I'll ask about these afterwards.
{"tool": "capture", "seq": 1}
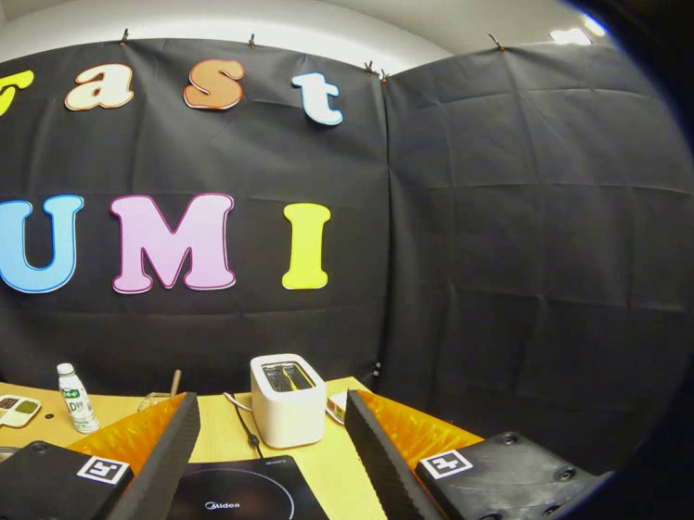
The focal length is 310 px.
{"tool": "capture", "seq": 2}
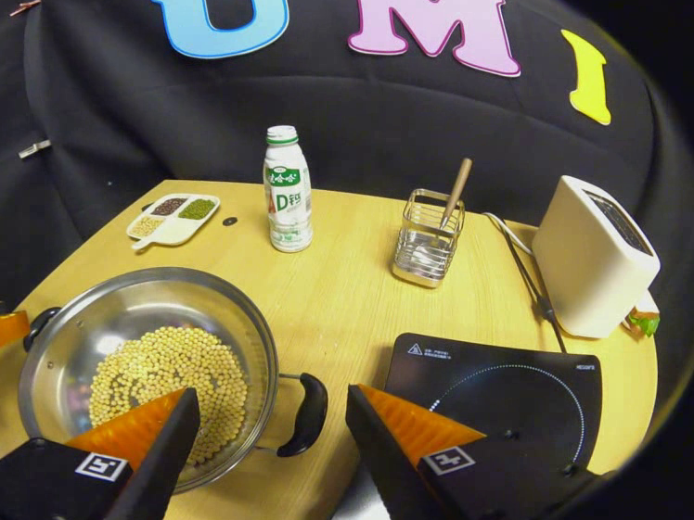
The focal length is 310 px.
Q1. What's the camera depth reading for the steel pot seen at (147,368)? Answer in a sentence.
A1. The depth at the steel pot seen at (147,368) is 25.2 centimetres.

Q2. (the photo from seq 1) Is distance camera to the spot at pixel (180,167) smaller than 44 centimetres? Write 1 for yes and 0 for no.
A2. 0

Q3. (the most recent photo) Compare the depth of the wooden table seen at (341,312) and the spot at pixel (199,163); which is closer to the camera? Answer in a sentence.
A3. Of the wooden table seen at (341,312) and the spot at pixel (199,163), the lower depth value goes to the wooden table seen at (341,312).

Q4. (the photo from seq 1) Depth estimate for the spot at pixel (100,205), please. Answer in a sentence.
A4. The camera sees the spot at pixel (100,205) at a depth of 64.4 centimetres.

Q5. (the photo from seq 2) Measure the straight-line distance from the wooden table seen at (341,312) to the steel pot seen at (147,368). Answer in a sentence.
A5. The wooden table seen at (341,312) and the steel pot seen at (147,368) sit about 24.9 centimetres from each other.

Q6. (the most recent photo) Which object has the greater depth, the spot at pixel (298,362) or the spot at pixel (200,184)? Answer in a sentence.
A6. In terms of distance to the camera, between the spot at pixel (298,362) and the spot at pixel (200,184) the larger belongs to the spot at pixel (200,184).

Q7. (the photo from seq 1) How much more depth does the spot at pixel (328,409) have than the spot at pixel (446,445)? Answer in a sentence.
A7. The spot at pixel (328,409) is farther from the camera than the spot at pixel (446,445) by 56.9 centimetres.

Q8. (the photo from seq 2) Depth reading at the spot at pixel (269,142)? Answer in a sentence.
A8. The photo places the spot at pixel (269,142) at a depth of 35.3 centimetres.

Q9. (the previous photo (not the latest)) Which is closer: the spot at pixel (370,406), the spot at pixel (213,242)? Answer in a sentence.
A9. Of the spot at pixel (370,406) and the spot at pixel (213,242), nearest the camera position is the spot at pixel (370,406).

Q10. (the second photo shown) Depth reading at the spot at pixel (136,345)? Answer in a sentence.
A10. The depth at the spot at pixel (136,345) is 26.9 centimetres.

